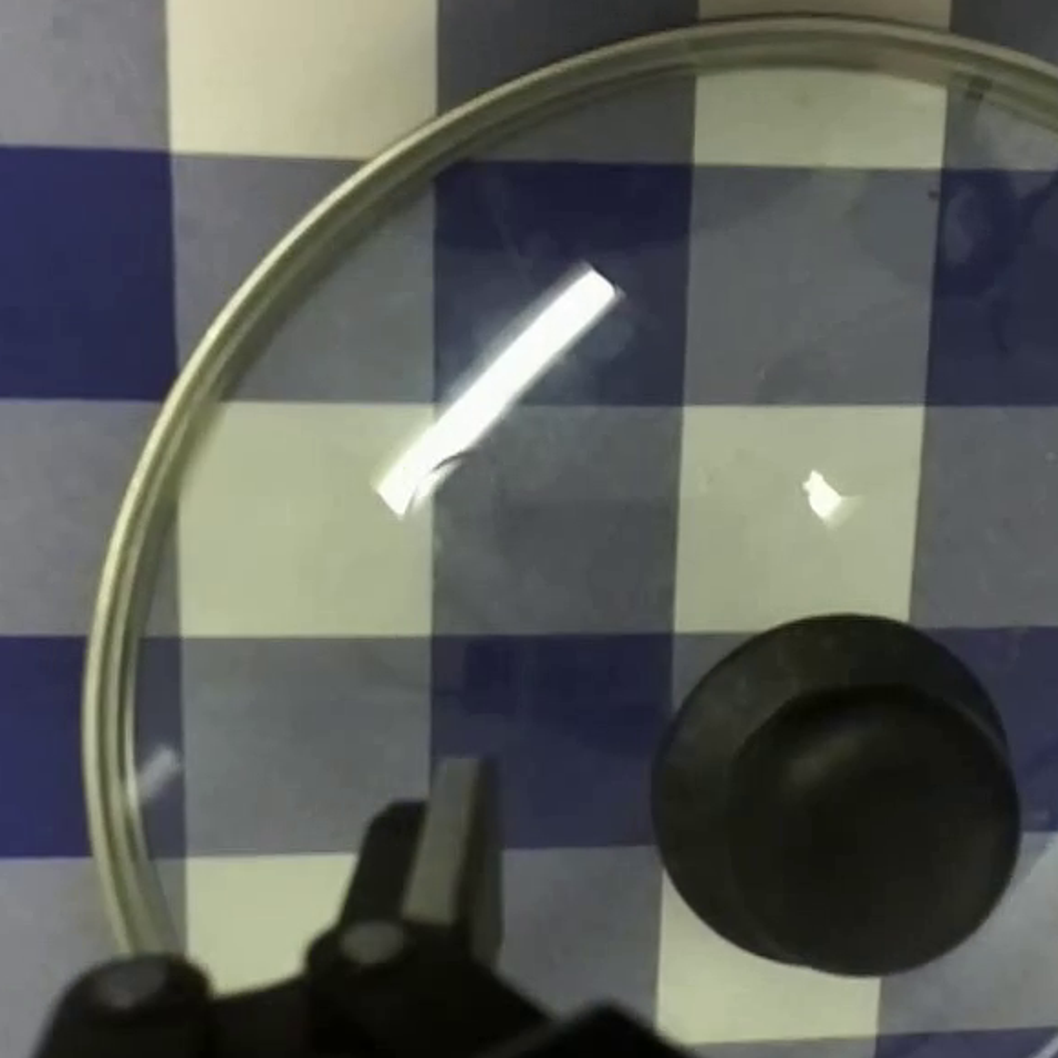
Q1. The dark round knob at column 838, row 805 — depth? Roughly is fine.
A1. 0.20 m

Q2. check: width of the dark round knob at column 838, row 805 < 0.1 m? (Y/N)
A2. Y

Q3. Distance from the lid at column 790, row 331 to the dark round knob at column 838, row 805? Roughly is fine.
A3. 0.09 m

